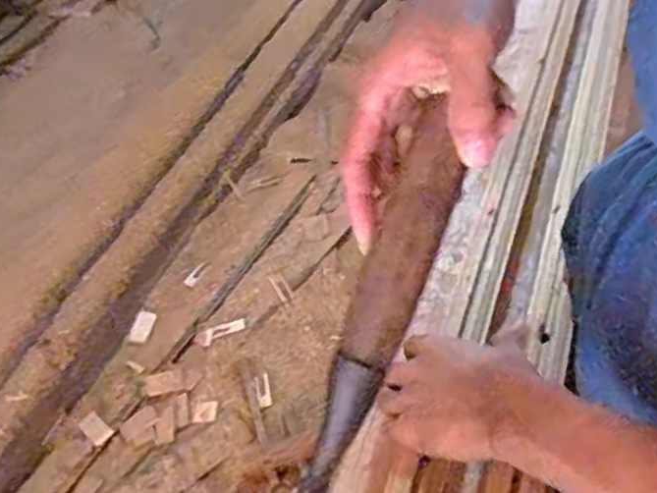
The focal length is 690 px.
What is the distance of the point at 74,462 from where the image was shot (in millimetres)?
1228

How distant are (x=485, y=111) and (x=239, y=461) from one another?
1.010 metres

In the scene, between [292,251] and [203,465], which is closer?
[203,465]

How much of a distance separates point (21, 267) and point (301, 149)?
756 millimetres

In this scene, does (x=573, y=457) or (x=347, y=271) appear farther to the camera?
(x=347, y=271)

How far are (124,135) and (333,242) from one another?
532mm

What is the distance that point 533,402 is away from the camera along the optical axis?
1.360ft

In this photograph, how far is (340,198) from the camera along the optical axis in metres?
1.634

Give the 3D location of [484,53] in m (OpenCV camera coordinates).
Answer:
(0.072, -0.090, 0.323)

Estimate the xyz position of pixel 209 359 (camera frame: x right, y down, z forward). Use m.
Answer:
(-0.235, 0.224, 1.355)

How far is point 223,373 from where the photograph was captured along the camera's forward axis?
1334mm

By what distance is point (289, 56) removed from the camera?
1889 millimetres

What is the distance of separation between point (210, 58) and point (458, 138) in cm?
147.3

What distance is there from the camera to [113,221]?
4.820ft

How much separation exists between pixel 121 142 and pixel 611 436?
138.8cm

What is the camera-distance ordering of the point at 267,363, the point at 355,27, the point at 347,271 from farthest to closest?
the point at 355,27 > the point at 347,271 > the point at 267,363

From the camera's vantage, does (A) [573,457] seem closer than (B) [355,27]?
Yes

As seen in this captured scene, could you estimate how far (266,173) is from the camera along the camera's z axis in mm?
1749

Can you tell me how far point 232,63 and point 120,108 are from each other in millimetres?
333

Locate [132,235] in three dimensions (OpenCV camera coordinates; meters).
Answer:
(-0.414, -0.024, 1.439)

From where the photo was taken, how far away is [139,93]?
60.74 inches

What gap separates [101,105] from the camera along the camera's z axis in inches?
58.59

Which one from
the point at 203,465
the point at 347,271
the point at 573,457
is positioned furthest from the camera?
the point at 347,271
